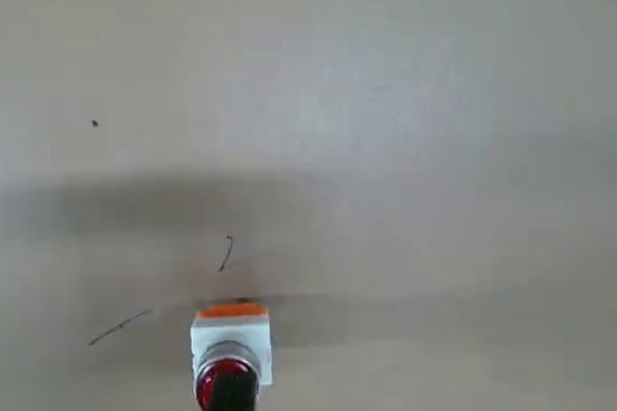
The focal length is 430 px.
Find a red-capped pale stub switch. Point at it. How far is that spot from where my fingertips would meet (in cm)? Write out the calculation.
Where the fingertips would meet: pixel (237, 391), depth ≈ 15.6 cm
Red-capped pale stub switch: pixel (231, 332), depth ≈ 19.7 cm
Ahead = object depth - fingertip depth = 19.7 - 15.6 = 4.1 cm
Right of the fingertips ≈ -0.5 cm
Down from the fingertips ≈ -1.2 cm
Straight-line distance = sqrt(ahead^2 + right^2 + down^2) = sqrt(4.1^2 + (-0.5)^2 + (-1.2)^2) = 4.3 cm
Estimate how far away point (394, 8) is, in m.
0.216
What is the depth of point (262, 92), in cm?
22.3
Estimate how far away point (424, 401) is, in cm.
25.5
